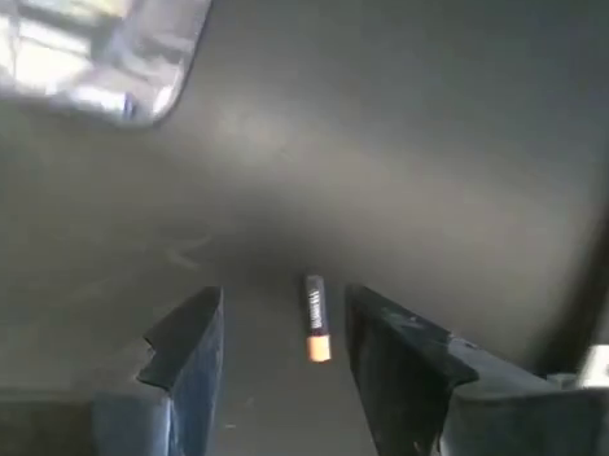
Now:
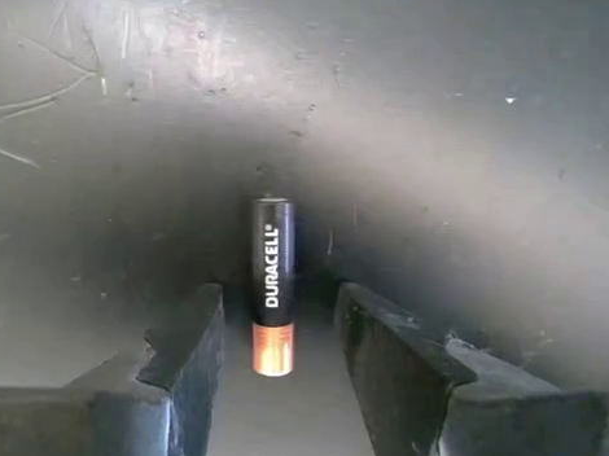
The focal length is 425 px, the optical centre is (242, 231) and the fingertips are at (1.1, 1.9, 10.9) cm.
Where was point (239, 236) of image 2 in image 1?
[299, 296]
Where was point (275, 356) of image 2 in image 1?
[320, 348]
